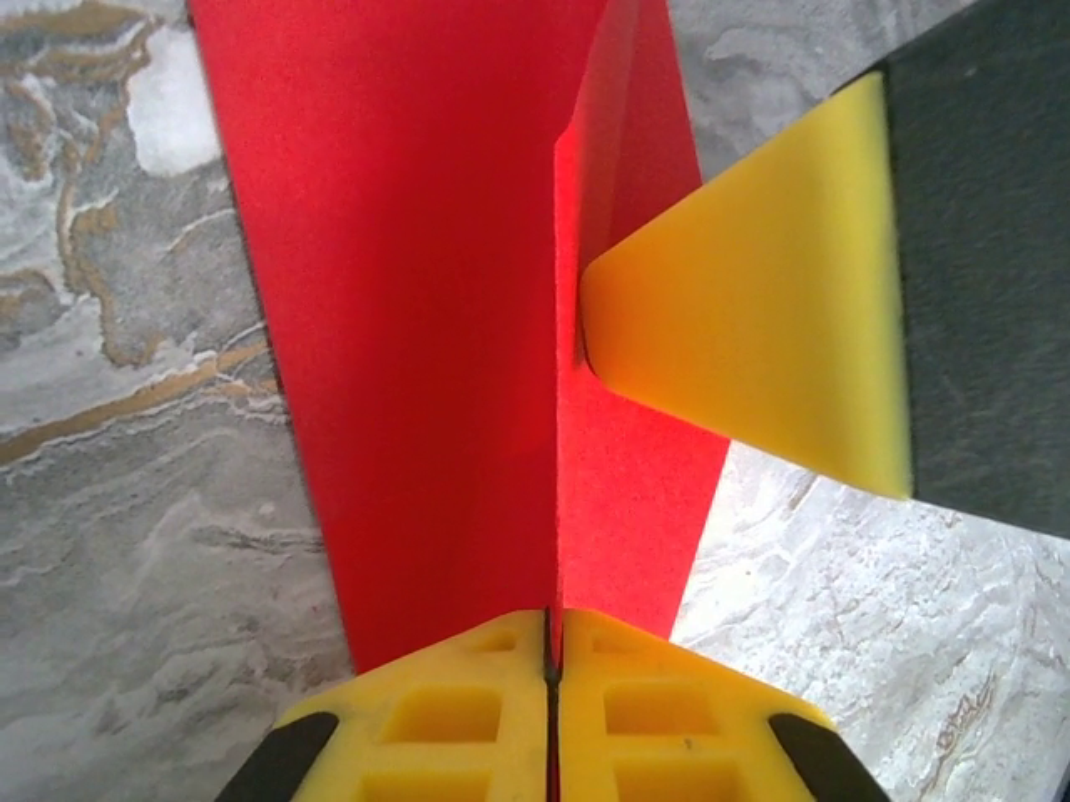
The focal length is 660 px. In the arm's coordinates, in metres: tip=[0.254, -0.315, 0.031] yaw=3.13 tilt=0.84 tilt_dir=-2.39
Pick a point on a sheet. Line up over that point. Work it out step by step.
Sheet: pixel (418, 303)
Spot straight below the gripper: (493, 628)
Gap right in the picture ≈ -0.016 m
Gap up in the picture ≈ 0.051 m
Picture right, in the arm's axes = (cos(yaw), sin(yaw)) = (cos(3.13), sin(3.13)) = (-1.000, 0.012)
Picture up, in the arm's axes = (-sin(yaw), cos(yaw)) = (-0.012, -1.000)
Move = gap right * picture right + gap up * picture up = -0.016 * (-1.000, 0.012) + 0.051 * (-0.012, -1.000) = (0.015, -0.051) m
Target = tip + move = (0.254, -0.315) + (0.015, -0.051) = (0.269, -0.366) m
Length of the move = sqrt(0.015^2 + (-0.051)^2) = 0.053 m
Already lined up (within 0.02 m)? 0.053 >= 0.02, so no
